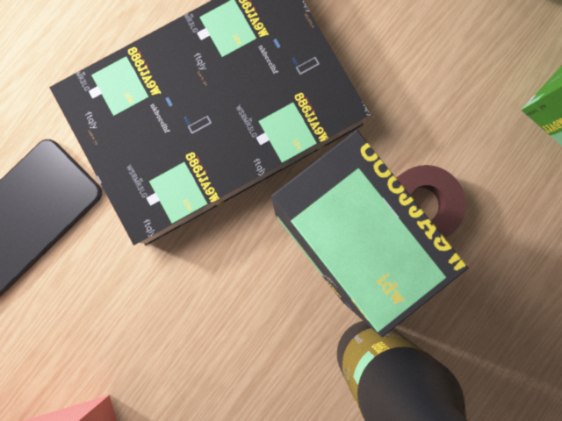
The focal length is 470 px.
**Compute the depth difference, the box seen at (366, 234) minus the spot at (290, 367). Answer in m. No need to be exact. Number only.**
-0.16

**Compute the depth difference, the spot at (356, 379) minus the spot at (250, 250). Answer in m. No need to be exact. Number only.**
-0.11

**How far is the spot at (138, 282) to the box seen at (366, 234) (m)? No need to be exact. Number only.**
0.24

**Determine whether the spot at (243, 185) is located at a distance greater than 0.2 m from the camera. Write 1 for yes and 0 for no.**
1

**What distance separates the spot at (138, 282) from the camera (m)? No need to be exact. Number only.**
0.42

